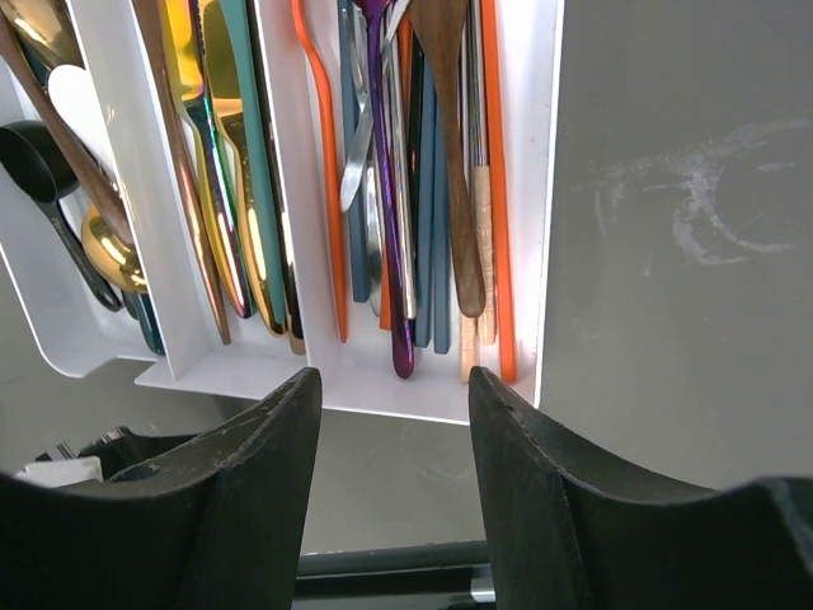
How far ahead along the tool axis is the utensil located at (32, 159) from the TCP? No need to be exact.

The utensil located at (32, 159): 12 centimetres.

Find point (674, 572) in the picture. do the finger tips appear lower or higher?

The finger tips are higher in the picture.

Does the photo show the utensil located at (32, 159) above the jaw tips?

Yes.

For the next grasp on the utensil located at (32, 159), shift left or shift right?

Left, that's it.

